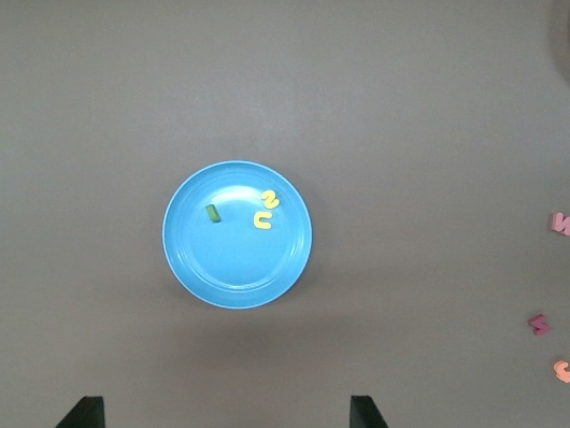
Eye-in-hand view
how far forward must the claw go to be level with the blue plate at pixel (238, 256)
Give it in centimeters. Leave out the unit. 40.9
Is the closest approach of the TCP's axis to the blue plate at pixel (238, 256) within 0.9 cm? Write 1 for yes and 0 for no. 0
